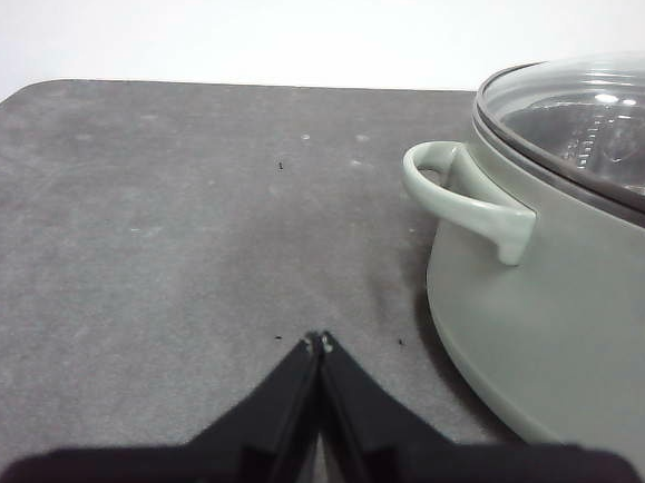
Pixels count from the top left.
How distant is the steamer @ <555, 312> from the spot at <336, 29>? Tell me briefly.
approx 615 millimeters
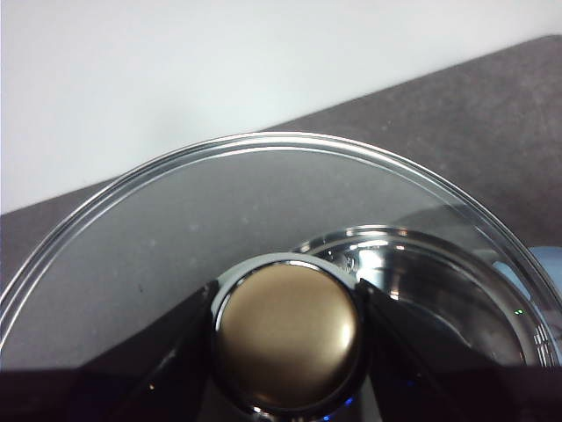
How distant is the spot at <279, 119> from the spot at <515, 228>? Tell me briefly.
approx 469 millimeters
